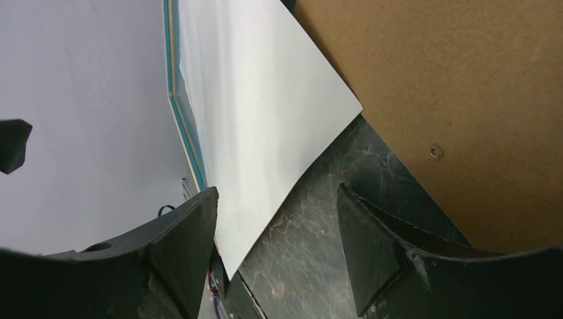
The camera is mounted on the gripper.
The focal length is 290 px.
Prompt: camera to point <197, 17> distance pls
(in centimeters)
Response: 35.5cm

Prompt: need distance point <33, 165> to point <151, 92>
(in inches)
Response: 11.5in

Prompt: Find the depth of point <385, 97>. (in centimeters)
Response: 11.4cm

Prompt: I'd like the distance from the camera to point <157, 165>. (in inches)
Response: 28.7in

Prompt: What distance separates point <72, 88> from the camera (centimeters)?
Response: 61.8cm

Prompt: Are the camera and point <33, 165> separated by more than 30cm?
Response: yes

